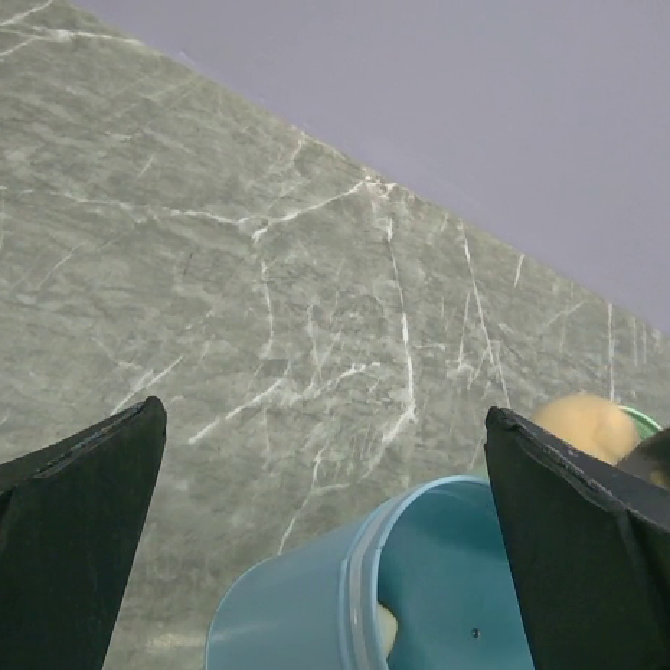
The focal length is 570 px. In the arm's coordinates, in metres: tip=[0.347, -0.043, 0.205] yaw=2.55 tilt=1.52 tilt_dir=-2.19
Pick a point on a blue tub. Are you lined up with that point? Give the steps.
Blue tub: pixel (294, 627)
Going straight down, the gripper lands at: (135, 574)
Offset right in the image ≈ 0.044 m
Offset up in the image ≈ -0.033 m
Image right, in the arm's axes = (cos(yaw), sin(yaw)) = (cos(2.55), sin(2.55)) = (-0.830, 0.558)
Image up, in the arm's axes = (-sin(yaw), cos(yaw)) = (-0.558, -0.830)
Move = offset right * image right + offset up * image up = 0.044 * (-0.830, 0.558) + (-0.033) * (-0.558, -0.830) = (-0.018, 0.052) m
New position = tip + move = (0.347, -0.043) + (-0.018, 0.052) = (0.329, 0.009) m
Length of the move = sqrt((-0.018)^2 + 0.052^2) = 0.055 m
Lined up (within 0.02 m)? 0.055 >= 0.02, so no
